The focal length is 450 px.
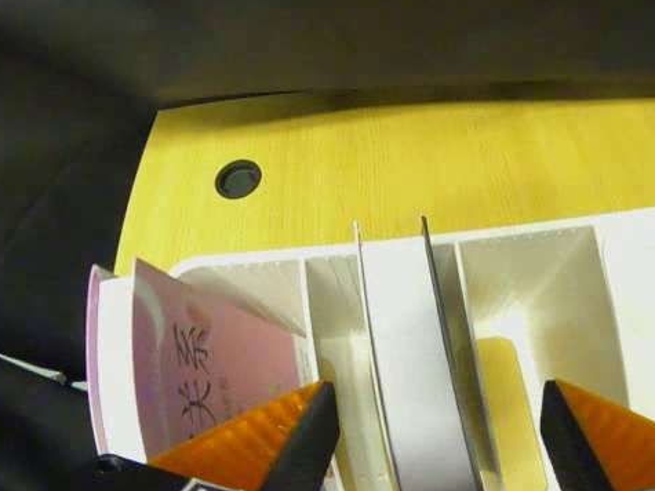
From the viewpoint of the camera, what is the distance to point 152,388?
162mm

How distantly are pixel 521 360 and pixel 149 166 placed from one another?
51.4 cm

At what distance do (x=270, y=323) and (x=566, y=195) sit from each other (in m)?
0.356

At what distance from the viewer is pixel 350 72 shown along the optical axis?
1.290 ft

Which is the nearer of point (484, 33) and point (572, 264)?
point (572, 264)

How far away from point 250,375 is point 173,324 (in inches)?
2.96

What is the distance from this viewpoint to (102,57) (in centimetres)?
32.7

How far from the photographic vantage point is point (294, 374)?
30.5 centimetres

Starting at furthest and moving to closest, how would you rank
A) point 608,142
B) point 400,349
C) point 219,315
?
point 608,142 > point 219,315 > point 400,349

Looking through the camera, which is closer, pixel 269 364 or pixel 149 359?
pixel 149 359

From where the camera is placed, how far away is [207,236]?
0.493 meters

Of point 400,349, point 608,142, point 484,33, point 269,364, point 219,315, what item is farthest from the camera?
point 608,142

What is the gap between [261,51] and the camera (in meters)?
0.353

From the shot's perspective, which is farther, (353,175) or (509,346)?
(353,175)

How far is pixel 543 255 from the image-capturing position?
24.9 centimetres

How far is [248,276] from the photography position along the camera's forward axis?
0.245 meters

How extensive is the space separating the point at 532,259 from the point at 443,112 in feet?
1.081

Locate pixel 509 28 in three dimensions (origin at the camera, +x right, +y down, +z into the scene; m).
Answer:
(0.151, -0.218, 0.320)

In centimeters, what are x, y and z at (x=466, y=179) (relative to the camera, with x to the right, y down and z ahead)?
(15.4, -8.3, 46.7)

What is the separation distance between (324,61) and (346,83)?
0.049 metres

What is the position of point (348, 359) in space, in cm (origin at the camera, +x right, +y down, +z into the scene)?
(1.4, 11.6, 38.5)

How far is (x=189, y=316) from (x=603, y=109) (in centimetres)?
56.1

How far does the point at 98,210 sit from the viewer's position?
56.0cm
